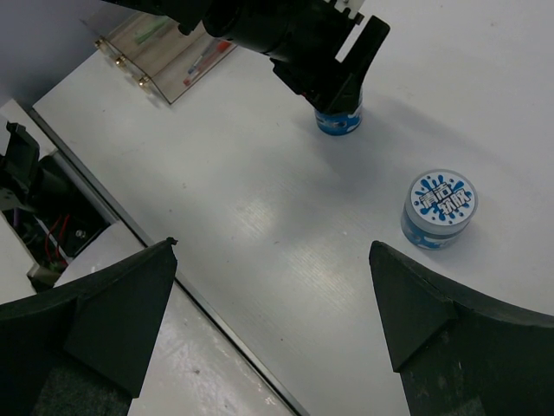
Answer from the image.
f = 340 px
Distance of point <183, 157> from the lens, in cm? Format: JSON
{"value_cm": 50.4}
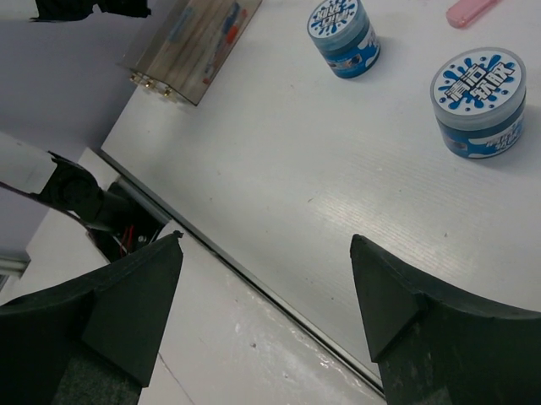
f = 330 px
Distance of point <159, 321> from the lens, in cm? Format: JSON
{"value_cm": 12.4}
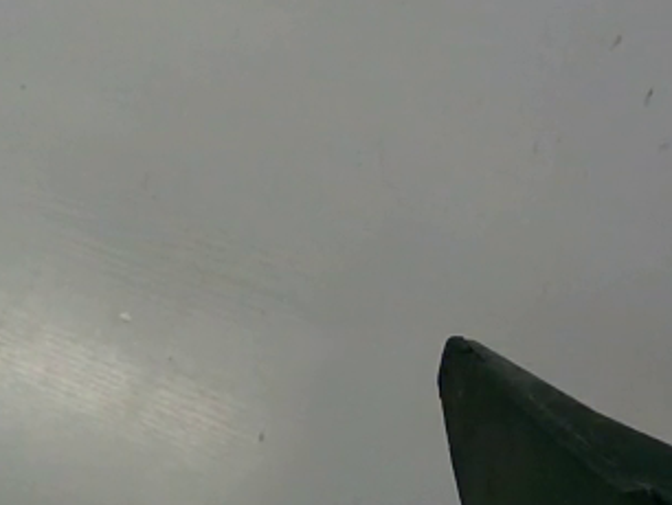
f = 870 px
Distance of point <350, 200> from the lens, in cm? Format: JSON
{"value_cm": 45.5}
